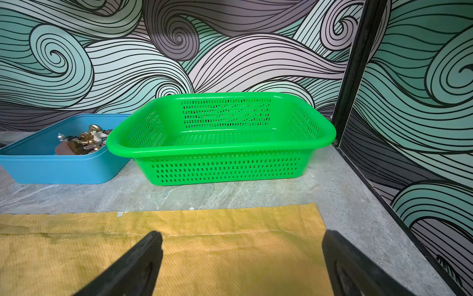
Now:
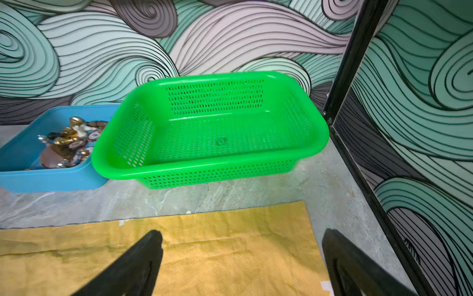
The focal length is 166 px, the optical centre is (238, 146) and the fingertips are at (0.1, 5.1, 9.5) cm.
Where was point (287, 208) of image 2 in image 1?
[298, 209]
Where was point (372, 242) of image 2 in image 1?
[398, 247]
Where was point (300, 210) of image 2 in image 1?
[311, 211]
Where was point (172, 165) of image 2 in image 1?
[181, 147]
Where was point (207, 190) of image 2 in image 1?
[212, 190]
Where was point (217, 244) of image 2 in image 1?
[221, 238]
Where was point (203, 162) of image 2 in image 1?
[211, 146]
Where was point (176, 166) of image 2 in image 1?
[185, 147]
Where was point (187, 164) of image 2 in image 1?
[195, 147]
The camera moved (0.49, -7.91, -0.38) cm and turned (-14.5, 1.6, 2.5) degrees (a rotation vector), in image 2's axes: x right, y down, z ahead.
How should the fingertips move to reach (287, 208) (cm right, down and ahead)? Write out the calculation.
Match in image 1: (298, 209)
Lens distortion: small
Without the rotation = (298, 209) rotated by (14.5, -1.6, -2.5) degrees = (291, 162)
Parallax in y = 162 - 208 = -46 px
Pixels from centre = 162 - 146 = 16 px
Depth = (focal length * move down - pixels from centre * move ahead) / parallax = (166 * (-7.91) - 16 * (-0.38)) / (-46) = (-1313.06 - (-6.08)) / (-46) = -1306.98 / (-46) = 28.4 cm
Right of the camera ≈ 8.4 cm
Down from the camera ≈ 9.8 cm
From the fingertips = (right, down, depth) - fingertips = (8.4, 9.8, 28.4) - (0.1, 5.1, 9.5) = (8.3, 4.7, 18.9) cm
Between the fingers? no
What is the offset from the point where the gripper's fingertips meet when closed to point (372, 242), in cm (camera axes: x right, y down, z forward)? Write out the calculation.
Match in image 1: (398, 247)
Lens distortion: small
Without the rotation = (398, 247) rotated by (14.5, -1.6, -2.5) degrees = (377, 189)
Parallax in y = 189 - 242 = -53 px
Pixels from centre = 189 - 146 = 43 px
Depth = (focal length * move down - pixels from centre * move ahead) / parallax = (166 * (-7.91) - 43 * (-0.38)) / (-53) = (-1313.06 - (-16.34)) / (-53) = -1296.72 / (-53) = 24.5 cm
Right of the camera ≈ 19.9 cm
Down from the camera ≈ 13.2 cm
From the fingertips = (right, down, depth) - fingertips = (19.9, 13.2, 24.5) - (0.1, 5.1, 9.5) = (19.8, 8.1, 15.0) cm
Between the fingers? no
